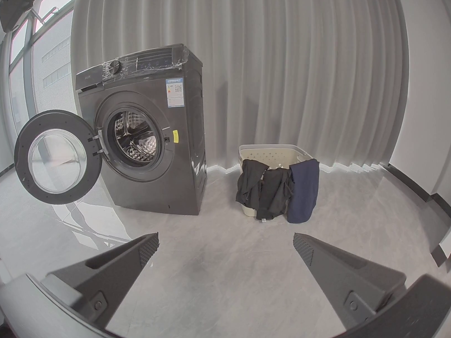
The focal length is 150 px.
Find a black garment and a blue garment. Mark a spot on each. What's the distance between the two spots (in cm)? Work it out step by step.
Black garment: pixel (248, 183), depth ≈ 61.4 cm
Blue garment: pixel (304, 173), depth ≈ 63.9 cm
Gap in the image plane ≈ 28.2 cm
Depth gap = 63.9 − 61.4 = 2.5 cm
Distance = √(gap in the image plane² + depth gap²) = √(28.2² + 2.5²) = 28.3 cm
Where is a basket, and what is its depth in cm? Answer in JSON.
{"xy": [273, 155], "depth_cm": 88.7}
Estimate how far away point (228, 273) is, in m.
0.521
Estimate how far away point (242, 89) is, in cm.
104.8
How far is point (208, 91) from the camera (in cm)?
101.5
